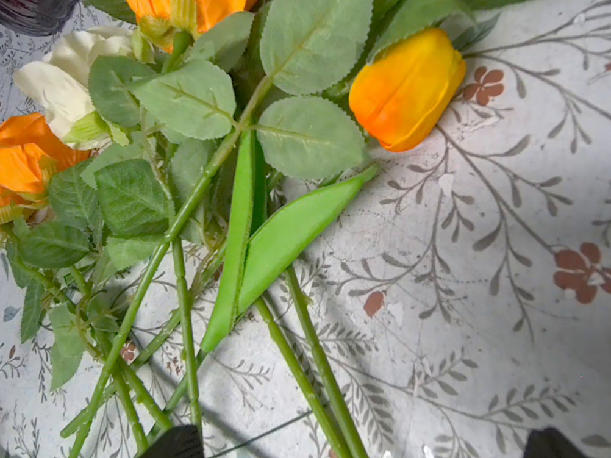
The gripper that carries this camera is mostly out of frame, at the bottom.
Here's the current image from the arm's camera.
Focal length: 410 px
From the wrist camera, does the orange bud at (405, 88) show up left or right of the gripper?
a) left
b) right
b) right
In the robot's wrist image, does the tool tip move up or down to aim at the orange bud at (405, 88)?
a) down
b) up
b) up
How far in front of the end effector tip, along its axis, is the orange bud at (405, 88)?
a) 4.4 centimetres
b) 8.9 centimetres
b) 8.9 centimetres
